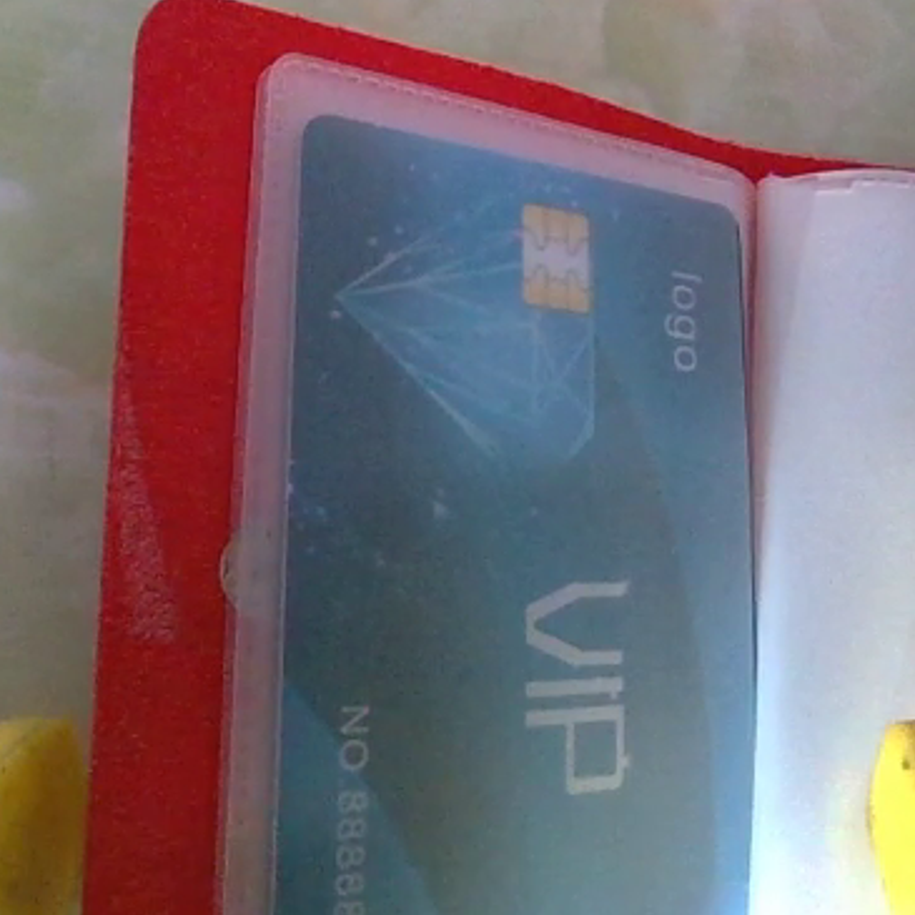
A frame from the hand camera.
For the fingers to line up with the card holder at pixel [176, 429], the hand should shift 0.026 m left.
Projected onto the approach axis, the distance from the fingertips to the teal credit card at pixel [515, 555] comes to 0.008 m.
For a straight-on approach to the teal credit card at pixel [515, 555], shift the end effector 0.004 m right and 0.013 m up.
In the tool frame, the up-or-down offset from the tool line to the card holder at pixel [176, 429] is 0.029 m up.
